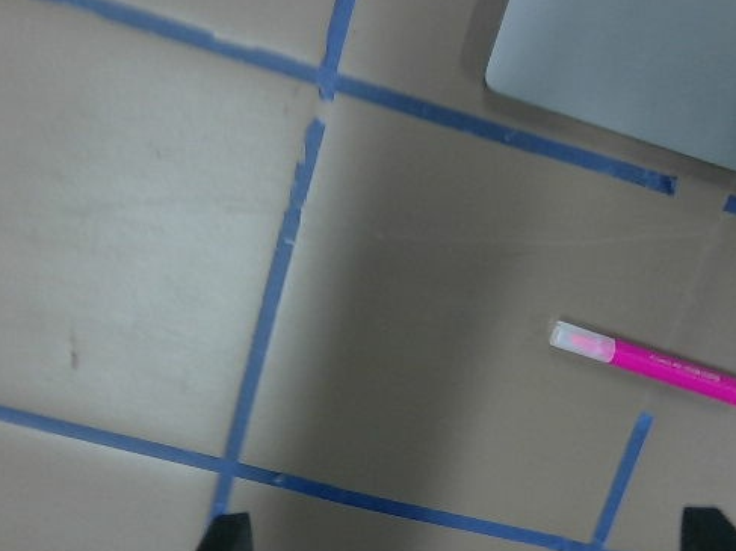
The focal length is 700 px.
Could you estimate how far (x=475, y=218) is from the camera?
40.1 cm

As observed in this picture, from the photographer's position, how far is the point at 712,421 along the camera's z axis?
0.430 m

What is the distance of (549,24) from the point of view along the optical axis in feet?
1.196

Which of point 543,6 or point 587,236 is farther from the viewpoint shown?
point 587,236

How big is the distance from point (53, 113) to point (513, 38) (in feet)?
0.825

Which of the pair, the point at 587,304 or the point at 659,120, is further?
the point at 587,304

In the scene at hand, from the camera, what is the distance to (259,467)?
0.443m

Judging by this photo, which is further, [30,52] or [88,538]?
[88,538]

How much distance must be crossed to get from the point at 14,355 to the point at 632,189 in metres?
0.375

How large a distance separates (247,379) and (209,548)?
30.1 centimetres

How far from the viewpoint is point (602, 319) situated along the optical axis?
0.414 m

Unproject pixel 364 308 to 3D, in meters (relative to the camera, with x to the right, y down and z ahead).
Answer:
(-0.002, 0.020, 0.416)

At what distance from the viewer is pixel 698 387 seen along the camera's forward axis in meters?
0.414

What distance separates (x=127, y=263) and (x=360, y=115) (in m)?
0.158

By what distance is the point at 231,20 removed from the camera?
0.377 m

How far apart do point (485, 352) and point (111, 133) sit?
0.248 m

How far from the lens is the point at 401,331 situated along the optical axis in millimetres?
419

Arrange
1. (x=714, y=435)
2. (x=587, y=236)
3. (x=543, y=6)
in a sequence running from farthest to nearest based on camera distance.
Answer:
(x=714, y=435), (x=587, y=236), (x=543, y=6)

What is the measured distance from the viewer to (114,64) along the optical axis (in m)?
0.384

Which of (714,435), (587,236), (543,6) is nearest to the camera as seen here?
(543,6)

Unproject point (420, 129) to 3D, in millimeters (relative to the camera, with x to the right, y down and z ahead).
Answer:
(30, -82, 389)

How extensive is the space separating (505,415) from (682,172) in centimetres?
17.8

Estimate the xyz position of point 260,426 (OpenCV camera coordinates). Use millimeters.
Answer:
(-66, 93, 436)
